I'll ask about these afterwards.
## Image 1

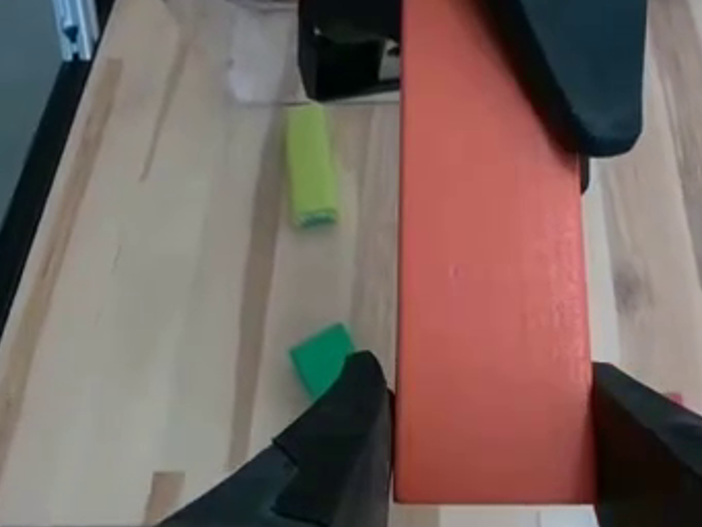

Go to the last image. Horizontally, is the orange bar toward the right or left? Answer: right
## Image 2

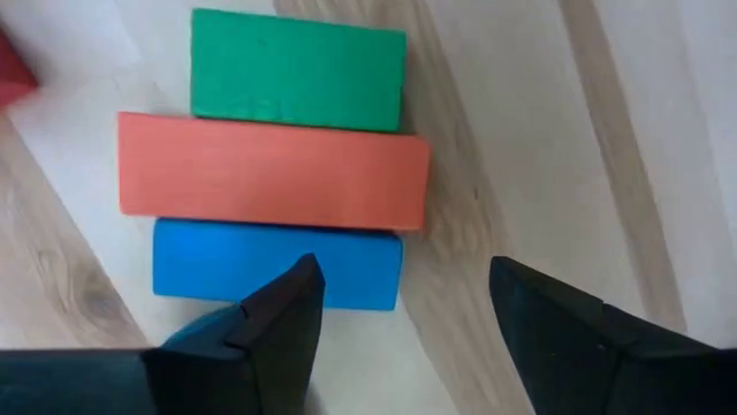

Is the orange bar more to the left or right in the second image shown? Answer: left
